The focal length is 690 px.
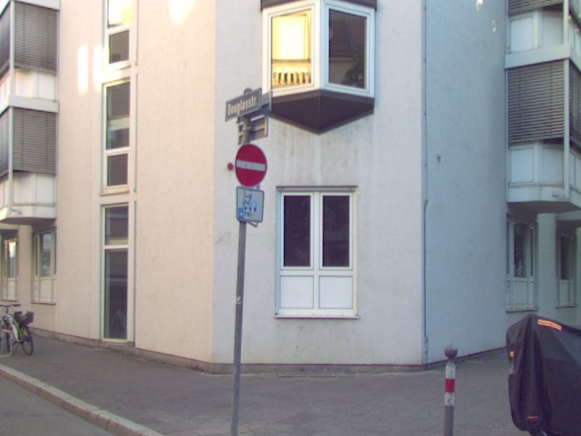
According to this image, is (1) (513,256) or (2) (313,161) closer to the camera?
(2) (313,161)

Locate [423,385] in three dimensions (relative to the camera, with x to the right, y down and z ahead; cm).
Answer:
(185, 230, 965)

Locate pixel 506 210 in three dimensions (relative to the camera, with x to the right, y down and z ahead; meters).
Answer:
(4.69, -0.15, 15.35)

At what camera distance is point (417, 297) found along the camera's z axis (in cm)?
1130

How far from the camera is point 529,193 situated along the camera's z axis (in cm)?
1530

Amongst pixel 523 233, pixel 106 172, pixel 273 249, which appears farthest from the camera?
pixel 523 233

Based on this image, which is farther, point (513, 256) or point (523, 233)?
point (523, 233)

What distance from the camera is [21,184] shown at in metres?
18.8

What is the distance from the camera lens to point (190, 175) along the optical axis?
12127 mm

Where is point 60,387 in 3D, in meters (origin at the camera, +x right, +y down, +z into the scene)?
(-3.51, 2.50, 10.21)

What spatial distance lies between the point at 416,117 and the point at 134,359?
282 inches

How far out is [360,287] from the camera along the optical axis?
11.3 metres

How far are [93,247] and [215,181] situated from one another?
6.19 m

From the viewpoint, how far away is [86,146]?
670 inches

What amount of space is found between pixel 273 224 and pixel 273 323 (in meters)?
1.59

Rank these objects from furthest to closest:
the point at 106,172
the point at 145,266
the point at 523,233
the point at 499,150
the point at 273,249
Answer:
the point at 523,233 → the point at 106,172 → the point at 499,150 → the point at 145,266 → the point at 273,249

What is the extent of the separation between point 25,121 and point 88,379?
10.1 m

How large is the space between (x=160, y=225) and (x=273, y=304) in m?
3.10

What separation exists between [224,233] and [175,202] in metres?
1.73

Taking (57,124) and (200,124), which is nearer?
(200,124)

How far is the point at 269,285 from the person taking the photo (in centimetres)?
1123

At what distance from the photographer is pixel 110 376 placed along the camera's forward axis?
11177 millimetres

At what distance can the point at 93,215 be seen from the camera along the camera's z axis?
1638 centimetres
